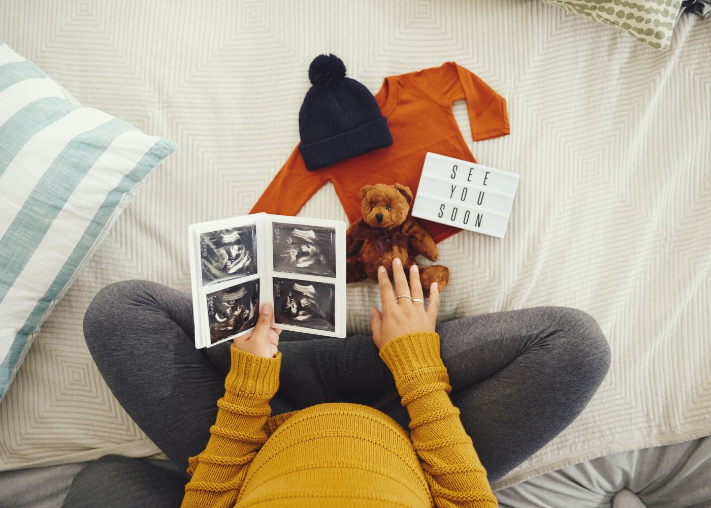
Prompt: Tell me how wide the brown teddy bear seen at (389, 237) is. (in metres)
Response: ~0.16 m

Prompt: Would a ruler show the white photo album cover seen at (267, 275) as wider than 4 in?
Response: Yes

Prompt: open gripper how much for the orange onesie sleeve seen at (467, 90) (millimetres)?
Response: ~78 mm

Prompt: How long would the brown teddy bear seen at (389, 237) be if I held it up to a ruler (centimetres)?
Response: ~23 cm

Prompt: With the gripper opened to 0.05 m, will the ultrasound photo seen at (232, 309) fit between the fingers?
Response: No

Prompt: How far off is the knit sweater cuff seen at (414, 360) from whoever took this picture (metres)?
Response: ~1.00 m

